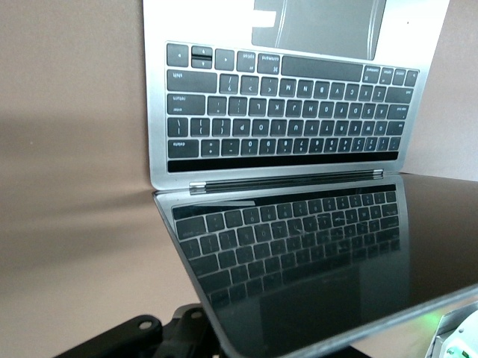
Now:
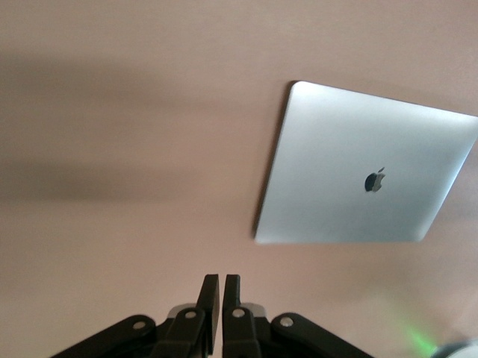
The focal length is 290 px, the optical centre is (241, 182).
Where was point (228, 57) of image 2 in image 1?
out of view
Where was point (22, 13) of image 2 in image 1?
out of view
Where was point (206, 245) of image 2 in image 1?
[76, 203]
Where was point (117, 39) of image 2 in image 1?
out of view
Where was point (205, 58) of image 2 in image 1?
out of view
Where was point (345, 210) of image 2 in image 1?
[289, 129]
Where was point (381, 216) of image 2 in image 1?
[344, 137]
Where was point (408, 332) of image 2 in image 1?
hidden
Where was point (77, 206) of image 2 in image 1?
out of view
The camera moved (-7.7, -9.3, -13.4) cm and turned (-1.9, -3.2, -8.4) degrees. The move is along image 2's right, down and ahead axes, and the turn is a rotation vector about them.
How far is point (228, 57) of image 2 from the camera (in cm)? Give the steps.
Same point in image 1: out of view, so can't triangulate
Depth by eye ≈ 28.3 cm
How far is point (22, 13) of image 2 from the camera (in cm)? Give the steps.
Same point in image 1: out of view, so can't triangulate
Depth by eye ≈ 22.8 cm
